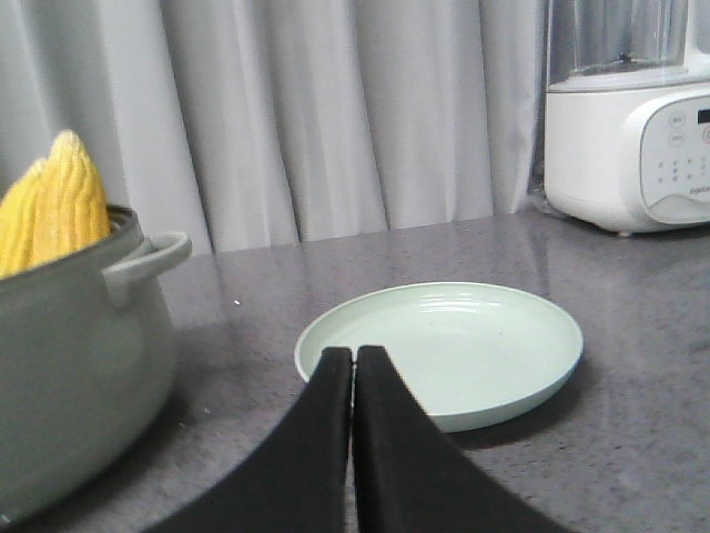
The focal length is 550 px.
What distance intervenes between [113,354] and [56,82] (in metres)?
0.53

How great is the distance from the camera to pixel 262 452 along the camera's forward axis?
77 millimetres

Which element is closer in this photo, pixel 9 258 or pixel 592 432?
pixel 592 432

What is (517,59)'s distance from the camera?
29.29 inches

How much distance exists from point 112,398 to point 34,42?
1.847 feet

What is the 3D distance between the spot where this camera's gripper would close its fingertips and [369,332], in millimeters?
336

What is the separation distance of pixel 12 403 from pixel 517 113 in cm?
68.4

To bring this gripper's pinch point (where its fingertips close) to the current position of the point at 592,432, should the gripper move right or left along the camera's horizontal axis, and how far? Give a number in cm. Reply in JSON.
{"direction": "right", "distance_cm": 13.7}

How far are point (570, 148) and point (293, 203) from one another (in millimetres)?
374

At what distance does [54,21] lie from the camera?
696 millimetres

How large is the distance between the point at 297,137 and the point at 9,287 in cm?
53.0

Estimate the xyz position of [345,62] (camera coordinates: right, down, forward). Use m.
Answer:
(-0.013, -0.247, 0.721)

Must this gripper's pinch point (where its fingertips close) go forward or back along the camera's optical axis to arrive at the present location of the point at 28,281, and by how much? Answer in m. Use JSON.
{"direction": "forward", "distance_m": 0.162}

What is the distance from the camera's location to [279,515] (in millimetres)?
60

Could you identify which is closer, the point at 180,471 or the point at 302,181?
the point at 180,471

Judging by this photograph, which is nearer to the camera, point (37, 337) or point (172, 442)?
point (37, 337)

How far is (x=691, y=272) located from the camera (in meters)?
0.52

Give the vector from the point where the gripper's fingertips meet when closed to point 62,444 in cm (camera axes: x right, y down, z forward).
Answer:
(-15.6, 7.3, 17.5)

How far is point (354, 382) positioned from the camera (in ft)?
0.33

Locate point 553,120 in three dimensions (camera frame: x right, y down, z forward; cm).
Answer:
(24.7, -16.4, 69.4)

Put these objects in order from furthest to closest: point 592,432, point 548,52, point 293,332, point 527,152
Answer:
point 527,152 → point 548,52 → point 293,332 → point 592,432

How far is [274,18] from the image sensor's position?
720 millimetres

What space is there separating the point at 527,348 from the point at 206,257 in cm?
51.3

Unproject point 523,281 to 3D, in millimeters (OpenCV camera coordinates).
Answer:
(168, 30, 554)

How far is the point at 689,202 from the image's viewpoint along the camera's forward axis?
1.939 feet

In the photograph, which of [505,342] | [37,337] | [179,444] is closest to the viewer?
[37,337]

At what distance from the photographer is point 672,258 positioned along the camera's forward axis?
563 mm
